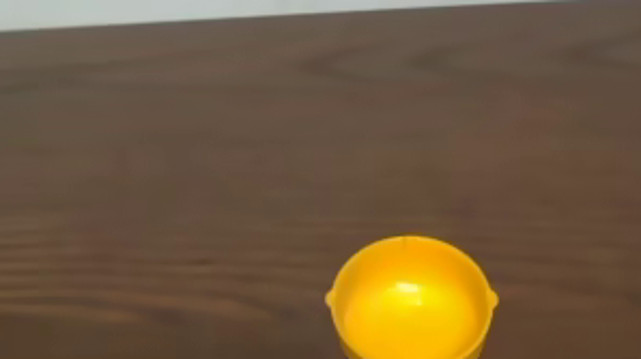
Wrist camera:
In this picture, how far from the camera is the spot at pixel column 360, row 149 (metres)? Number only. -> 0.432
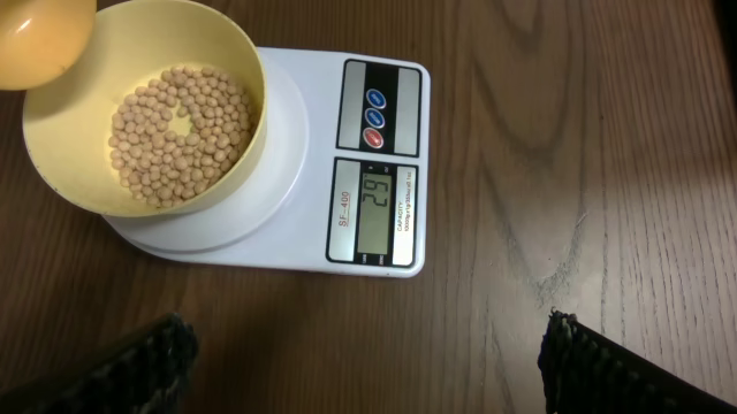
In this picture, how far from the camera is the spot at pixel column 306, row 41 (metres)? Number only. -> 0.291
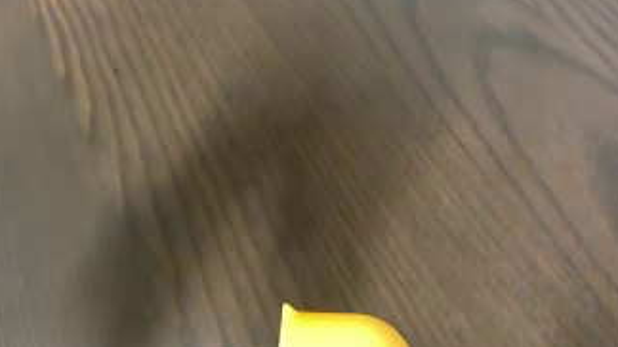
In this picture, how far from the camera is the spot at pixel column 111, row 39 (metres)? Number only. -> 0.460
